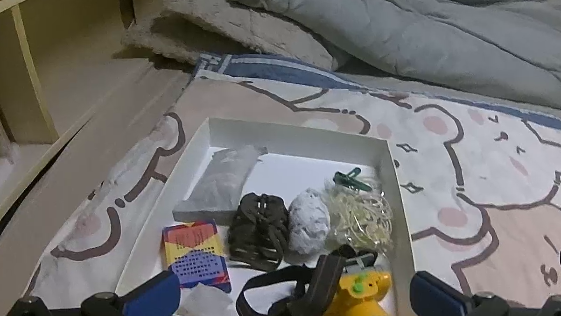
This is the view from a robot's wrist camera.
Carrying the colourful card box near 195,256 to the crumpled paper ball means a horizontal move to the right in the frame.
Left/right direction to push the colourful card box near 195,256 to the green clip: right.
the green clip is the destination; in depth from the camera, the yellow headlamp goes farther
Sliding the crumpled paper ball over to the yellow headlamp would move it in the image in this vertical direction: down.
The green clip is the target; the vertical direction the crumpled paper ball needs to travel in the image is up.
